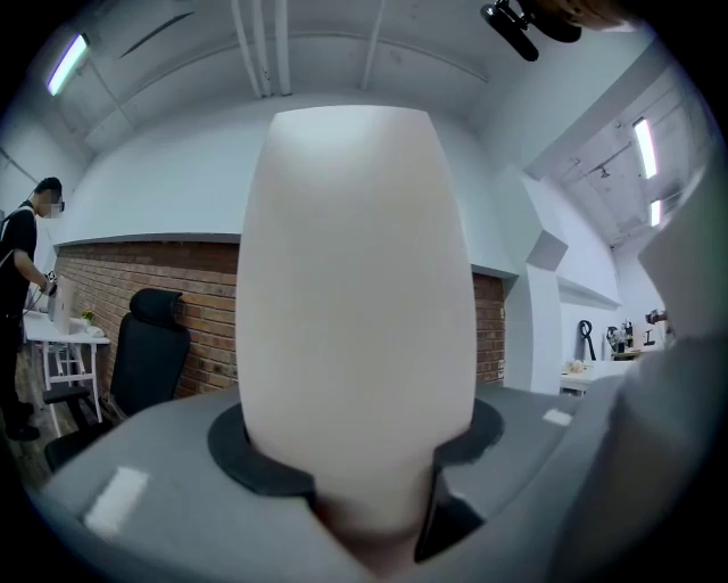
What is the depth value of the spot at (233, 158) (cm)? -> 67.1 cm
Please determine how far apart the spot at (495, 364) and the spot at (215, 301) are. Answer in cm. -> 151.2 cm
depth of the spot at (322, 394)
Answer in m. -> 0.047 m
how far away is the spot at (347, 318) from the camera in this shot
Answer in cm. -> 4.9 cm
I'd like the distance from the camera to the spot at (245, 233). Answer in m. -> 0.049 m
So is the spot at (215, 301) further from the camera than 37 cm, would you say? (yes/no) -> yes
